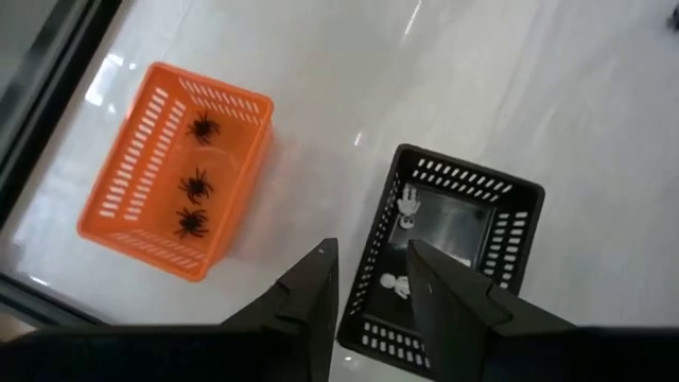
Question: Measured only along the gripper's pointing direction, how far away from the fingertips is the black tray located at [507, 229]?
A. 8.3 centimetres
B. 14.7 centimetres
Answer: B

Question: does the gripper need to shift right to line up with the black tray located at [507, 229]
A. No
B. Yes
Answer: B

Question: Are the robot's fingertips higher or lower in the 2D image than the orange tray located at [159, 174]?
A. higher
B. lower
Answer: B

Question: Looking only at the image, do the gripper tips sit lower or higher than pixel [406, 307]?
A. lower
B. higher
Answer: B

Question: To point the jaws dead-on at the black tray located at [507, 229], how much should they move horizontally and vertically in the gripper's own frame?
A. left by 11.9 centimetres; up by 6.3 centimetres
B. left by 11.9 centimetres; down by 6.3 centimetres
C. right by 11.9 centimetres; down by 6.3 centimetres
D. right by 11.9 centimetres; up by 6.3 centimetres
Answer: C

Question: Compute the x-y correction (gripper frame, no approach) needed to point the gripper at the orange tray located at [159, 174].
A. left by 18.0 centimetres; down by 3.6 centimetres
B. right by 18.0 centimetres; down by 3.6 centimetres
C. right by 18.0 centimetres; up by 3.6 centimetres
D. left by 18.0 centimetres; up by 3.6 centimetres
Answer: A

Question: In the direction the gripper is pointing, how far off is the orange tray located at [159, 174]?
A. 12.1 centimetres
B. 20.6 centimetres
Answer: B

